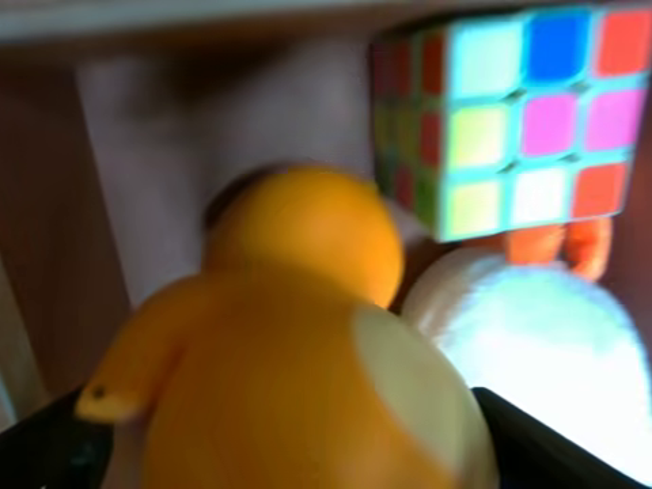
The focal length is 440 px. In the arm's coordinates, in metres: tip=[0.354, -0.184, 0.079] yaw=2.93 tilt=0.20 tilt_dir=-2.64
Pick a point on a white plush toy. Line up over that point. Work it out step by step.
White plush toy: at (527, 326)
Where the gripper would land: (256, 260)
Gap right in the picture ≈ 0.077 m
Gap up in the picture ≈ -0.002 m
Picture right, in the arm's axes = (cos(yaw), sin(yaw)) = (cos(2.93), sin(2.93)) = (-0.978, 0.210)
Picture up, in the arm's axes = (-sin(yaw), cos(yaw)) = (-0.210, -0.978)
Move = gap right × picture right + gap up × picture up = 0.077 × (-0.978, 0.210) + (-0.002) × (-0.210, -0.978) = (-0.075, 0.018) m
Target = tip + move = (0.354, -0.184) + (-0.075, 0.018) = (0.279, -0.166) m
Length of the move = √((-0.075)² + 0.018²) = 0.077 m
Lined up already (within 0.02 m)? 0.077 ≥ 0.02, so no
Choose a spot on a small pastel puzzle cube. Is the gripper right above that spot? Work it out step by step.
Small pastel puzzle cube: at (510, 90)
Where the gripper would land: (256, 260)
Gap right in the picture ≈ 0.063 m
Gap up in the picture ≈ 0.066 m
Picture right, in the arm's axes = (cos(yaw), sin(yaw)) = (cos(2.93), sin(2.93)) = (-0.978, 0.210)
Picture up, in the arm's axes = (-sin(yaw), cos(yaw)) = (-0.210, -0.978)
Move = gap right × picture right + gap up × picture up = 0.063 × (-0.978, 0.210) + 0.066 × (-0.210, -0.978) = (-0.075, -0.051) m
Target = tip + move = (0.354, -0.184) + (-0.075, -0.051) = (0.279, -0.235) m
Length of the move = √((-0.075)² + (-0.051)²) = 0.091 m
Lined up (within 0.02 m)? 0.091 ≥ 0.02, so no
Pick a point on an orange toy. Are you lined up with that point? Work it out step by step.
Orange toy: at (298, 394)
Where the gripper would land: (256, 260)
Gap right in the picture ≈ -0.001 m
Gap up in the picture ≈ 0.021 m, ignoring height (the point only appears below the landing spot because of the viewpoint)
Picture right, in the arm's axes = (cos(yaw), sin(yaw)) = (cos(2.93), sin(2.93)) = (-0.978, 0.210)
Picture up, in the arm's axes = (-sin(yaw), cos(yaw)) = (-0.210, -0.978)
Move = gap right × picture right + gap up × picture up = -0.001 × (-0.978, 0.210) + 0.021 × (-0.210, -0.978) = (-0.003, -0.021) m
Target = tip + move = (0.354, -0.184) + (-0.003, -0.021) = (0.351, -0.205) m
Length of the move = √((-0.003)² + (-0.021)²) = 0.021 m
Lined up (within 0.02 m)? 0.021 ≥ 0.02, so no
